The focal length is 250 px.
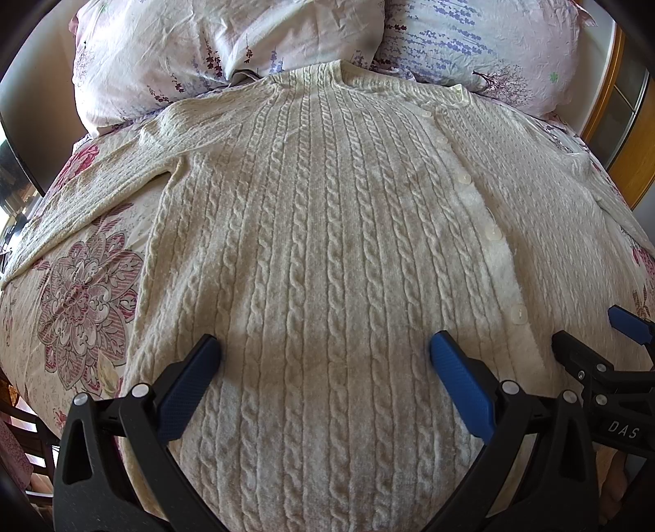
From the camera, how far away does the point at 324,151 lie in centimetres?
17.5

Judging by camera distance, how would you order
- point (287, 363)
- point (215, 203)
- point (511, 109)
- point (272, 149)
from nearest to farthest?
point (287, 363) → point (215, 203) → point (272, 149) → point (511, 109)

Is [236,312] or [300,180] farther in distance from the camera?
[300,180]

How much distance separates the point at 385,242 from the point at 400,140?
0.118m

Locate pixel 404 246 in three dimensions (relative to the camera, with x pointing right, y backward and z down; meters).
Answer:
(0.042, -0.130, -0.011)

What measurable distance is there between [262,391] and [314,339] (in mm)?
32

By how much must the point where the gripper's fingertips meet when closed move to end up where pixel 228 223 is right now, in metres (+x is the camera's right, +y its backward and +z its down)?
(-0.057, -0.007, -0.060)

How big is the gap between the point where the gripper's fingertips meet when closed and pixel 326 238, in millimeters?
50

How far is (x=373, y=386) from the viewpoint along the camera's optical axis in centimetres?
9.6

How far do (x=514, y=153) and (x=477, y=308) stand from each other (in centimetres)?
21.6

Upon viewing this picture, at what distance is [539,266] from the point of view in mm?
126

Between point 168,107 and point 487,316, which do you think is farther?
point 168,107

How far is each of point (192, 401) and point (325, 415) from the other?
0.052m

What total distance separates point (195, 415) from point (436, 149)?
246 mm

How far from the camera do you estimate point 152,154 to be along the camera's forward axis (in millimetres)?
186

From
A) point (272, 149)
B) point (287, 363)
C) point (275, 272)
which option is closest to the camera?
point (287, 363)

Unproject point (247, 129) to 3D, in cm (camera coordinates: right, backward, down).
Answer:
(-7.2, -19.5, -12.4)

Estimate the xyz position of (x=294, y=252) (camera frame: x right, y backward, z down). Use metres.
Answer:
(-0.016, -0.128, -0.007)

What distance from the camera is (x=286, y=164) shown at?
0.539ft

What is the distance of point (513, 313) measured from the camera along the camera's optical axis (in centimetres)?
10.7

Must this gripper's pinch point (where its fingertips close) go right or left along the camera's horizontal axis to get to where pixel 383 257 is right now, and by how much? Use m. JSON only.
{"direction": "right", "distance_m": 0.030}

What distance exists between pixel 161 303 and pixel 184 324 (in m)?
0.023

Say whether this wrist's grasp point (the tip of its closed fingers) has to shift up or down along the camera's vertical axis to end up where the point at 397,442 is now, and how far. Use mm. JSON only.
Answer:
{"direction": "down", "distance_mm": 37}

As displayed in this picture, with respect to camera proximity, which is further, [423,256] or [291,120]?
[291,120]

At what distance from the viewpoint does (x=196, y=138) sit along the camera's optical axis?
19.0 cm

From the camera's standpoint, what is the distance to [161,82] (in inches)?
8.62

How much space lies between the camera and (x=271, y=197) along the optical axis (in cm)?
14.8
